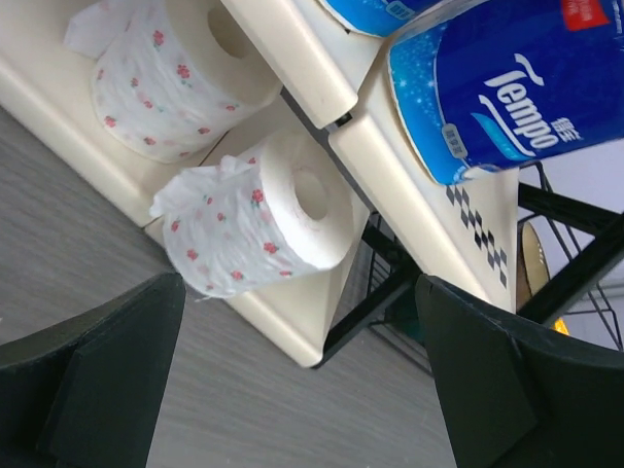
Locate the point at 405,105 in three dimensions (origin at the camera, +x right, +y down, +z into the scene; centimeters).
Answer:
(5.3, -7.4, 23.2)

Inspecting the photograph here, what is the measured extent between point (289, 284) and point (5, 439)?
14.54 inches

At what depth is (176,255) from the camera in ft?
1.044

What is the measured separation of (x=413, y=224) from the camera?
236mm

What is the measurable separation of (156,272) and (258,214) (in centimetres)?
13.5

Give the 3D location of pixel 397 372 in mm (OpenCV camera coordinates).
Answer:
(126, 204, 590)

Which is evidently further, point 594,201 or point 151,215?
point 594,201

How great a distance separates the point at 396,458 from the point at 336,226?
1.291ft

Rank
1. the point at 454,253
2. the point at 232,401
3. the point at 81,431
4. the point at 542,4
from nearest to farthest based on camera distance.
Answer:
the point at 81,431, the point at 542,4, the point at 454,253, the point at 232,401

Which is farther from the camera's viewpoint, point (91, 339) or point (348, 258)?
point (348, 258)

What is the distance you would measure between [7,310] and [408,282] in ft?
1.165

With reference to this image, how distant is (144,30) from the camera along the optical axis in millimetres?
257

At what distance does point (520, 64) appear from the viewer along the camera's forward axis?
0.643ft

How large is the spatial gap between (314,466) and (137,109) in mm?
388

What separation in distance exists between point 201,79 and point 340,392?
1.261ft

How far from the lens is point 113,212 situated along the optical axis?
33.1 centimetres

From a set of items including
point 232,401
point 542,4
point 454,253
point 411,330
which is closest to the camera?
point 542,4

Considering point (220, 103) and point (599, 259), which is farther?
point (599, 259)

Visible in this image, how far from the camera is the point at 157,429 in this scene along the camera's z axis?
31.4 cm

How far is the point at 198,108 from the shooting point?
277mm

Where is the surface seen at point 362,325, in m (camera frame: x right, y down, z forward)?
(0.056, 0.101, 0.443)

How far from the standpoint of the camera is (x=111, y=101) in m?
0.298

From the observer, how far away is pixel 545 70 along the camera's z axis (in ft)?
0.631
